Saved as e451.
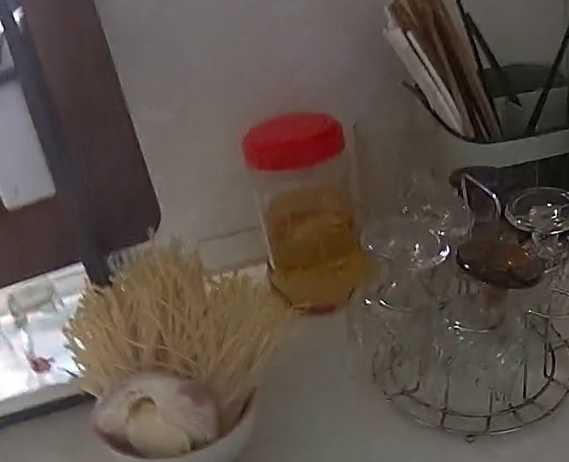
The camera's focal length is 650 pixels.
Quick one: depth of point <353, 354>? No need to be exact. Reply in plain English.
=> It's roughly 54 cm from the lens.
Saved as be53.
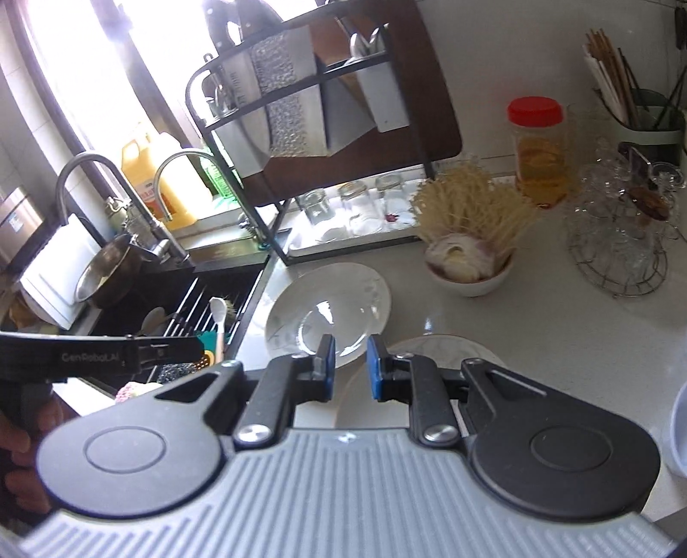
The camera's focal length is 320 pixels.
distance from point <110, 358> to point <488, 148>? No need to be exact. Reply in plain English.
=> I'd say 60 cm.
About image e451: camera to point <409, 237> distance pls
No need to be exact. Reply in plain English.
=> I'd estimate 44 cm.
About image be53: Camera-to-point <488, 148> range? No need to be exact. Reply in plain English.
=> The camera is 51 cm from point <488, 148>.
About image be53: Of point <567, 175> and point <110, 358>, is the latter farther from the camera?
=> no
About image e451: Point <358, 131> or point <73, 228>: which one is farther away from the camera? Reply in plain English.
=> I think point <358, 131>.
